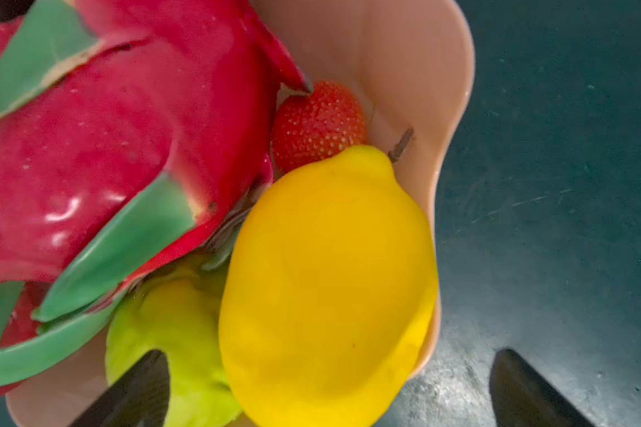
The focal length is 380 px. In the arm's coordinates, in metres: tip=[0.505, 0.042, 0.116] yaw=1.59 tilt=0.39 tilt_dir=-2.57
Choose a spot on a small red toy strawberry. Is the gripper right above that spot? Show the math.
Small red toy strawberry: at (318, 124)
Spot straight below the gripper: (330, 373)
Offset right in the picture: about -0.012 m
Offset up in the picture: about 0.059 m
Picture right, in the arm's axes = (cos(yaw), sin(yaw)) = (cos(1.59), sin(1.59)) = (-0.019, 1.000)
Picture up, in the arm's axes = (-sin(yaw), cos(yaw)) = (-1.000, -0.019)
Move = offset right * picture right + offset up * picture up = -0.012 * (-0.019, 1.000) + 0.059 * (-1.000, -0.019) = (-0.059, -0.013) m
Goal = tip + move = (0.505, 0.042) + (-0.059, -0.013) = (0.446, 0.029) m
Length of the move = sqrt((-0.059)^2 + (-0.013)^2) = 0.060 m
Lined up (within 0.02 m)? 0.060 >= 0.02, so no
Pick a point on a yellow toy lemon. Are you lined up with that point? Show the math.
Yellow toy lemon: at (326, 298)
Spot straight below the gripper: (330, 373)
Offset right in the picture: about -0.002 m
Offset up in the picture: about 0.018 m
Picture right, in the arm's axes = (cos(yaw), sin(yaw)) = (cos(1.59), sin(1.59)) = (-0.019, 1.000)
Picture up, in the arm's axes = (-sin(yaw), cos(yaw)) = (-1.000, -0.019)
Move = offset right * picture right + offset up * picture up = -0.002 * (-0.019, 1.000) + 0.018 * (-1.000, -0.019) = (-0.018, -0.002) m
Goal = tip + move = (0.505, 0.042) + (-0.018, -0.002) = (0.487, 0.040) m
Length of the move = sqrt((-0.018)^2 + (-0.002)^2) = 0.018 m
Lined up (within 0.02 m)? 0.018 < 0.02, so yes
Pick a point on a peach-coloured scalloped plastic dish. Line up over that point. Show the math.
Peach-coloured scalloped plastic dish: at (355, 14)
Spot straight below the gripper: (330, 373)
Offset right in the picture: about -0.002 m
Offset up in the picture: about 0.098 m
Picture right, in the arm's axes = (cos(yaw), sin(yaw)) = (cos(1.59), sin(1.59)) = (-0.019, 1.000)
Picture up, in the arm's axes = (-sin(yaw), cos(yaw)) = (-1.000, -0.019)
Move = offset right * picture right + offset up * picture up = -0.002 * (-0.019, 1.000) + 0.098 * (-1.000, -0.019) = (-0.098, -0.004) m
Goal = tip + move = (0.505, 0.042) + (-0.098, -0.004) = (0.407, 0.038) m
Length of the move = sqrt((-0.098)^2 + (-0.004)^2) = 0.098 m
Lined up before moving (within 0.02 m)? 0.098 >= 0.02, so no
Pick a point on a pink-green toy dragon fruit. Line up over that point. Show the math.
Pink-green toy dragon fruit: at (101, 131)
Spot straight below the gripper: (330, 373)
Offset right in the picture: about -0.065 m
Offset up in the picture: about 0.058 m
Picture right, in the arm's axes = (cos(yaw), sin(yaw)) = (cos(1.59), sin(1.59)) = (-0.019, 1.000)
Picture up, in the arm's axes = (-sin(yaw), cos(yaw)) = (-1.000, -0.019)
Move = offset right * picture right + offset up * picture up = -0.065 * (-0.019, 1.000) + 0.058 * (-1.000, -0.019) = (-0.057, -0.066) m
Goal = tip + move = (0.505, 0.042) + (-0.057, -0.066) = (0.448, -0.024) m
Length of the move = sqrt((-0.057)^2 + (-0.066)^2) = 0.087 m
Lined up before moving (within 0.02 m)? 0.087 >= 0.02, so no
